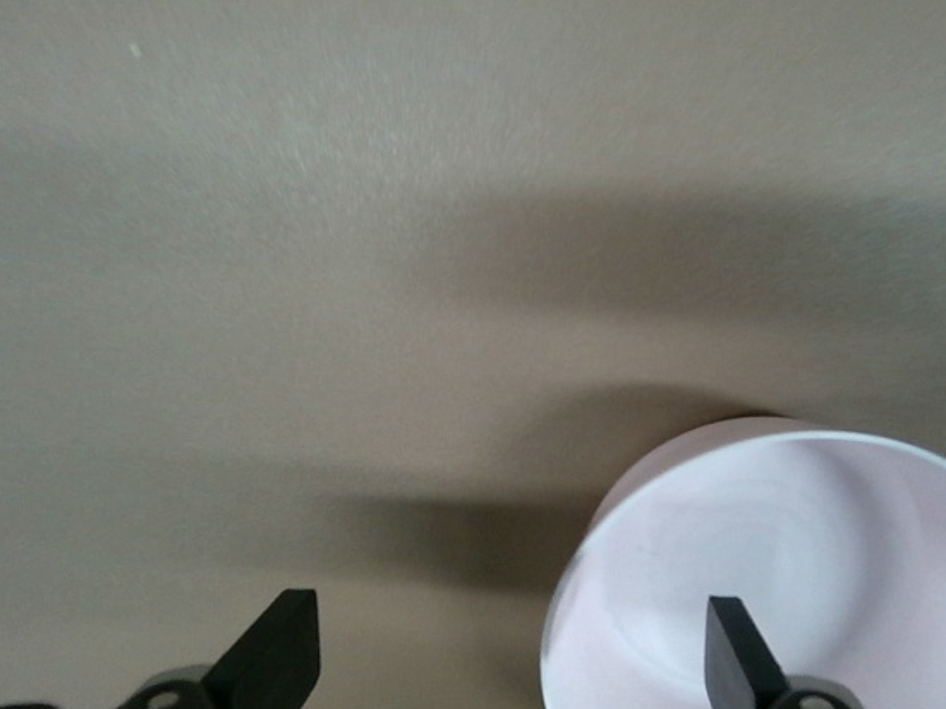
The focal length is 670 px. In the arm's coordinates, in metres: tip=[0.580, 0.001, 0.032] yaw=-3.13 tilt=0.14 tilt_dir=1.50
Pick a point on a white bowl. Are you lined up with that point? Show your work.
White bowl: at (890, 581)
Spot straight below the gripper: (520, 571)
Offset right in the picture ≈ 0.104 m
Offset up in the picture ≈ 0.001 m
Picture right, in the arm's axes = (cos(yaw), sin(yaw)) = (cos(-3.13), sin(-3.13)) = (-1.000, -0.012)
Picture up, in the arm's axes = (-sin(yaw), cos(yaw)) = (0.012, -1.000)
Move = offset right × picture right + offset up × picture up = 0.104 × (-1.000, -0.012) + 0.001 × (0.012, -1.000) = (-0.104, -0.002) m
Goal = tip + move = (0.580, 0.001) + (-0.104, -0.002) = (0.476, -0.001) m
Length of the move = √((-0.104)² + (-0.002)²) = 0.104 m
Lined up (within 0.02 m)? 0.104 ≥ 0.02, so no
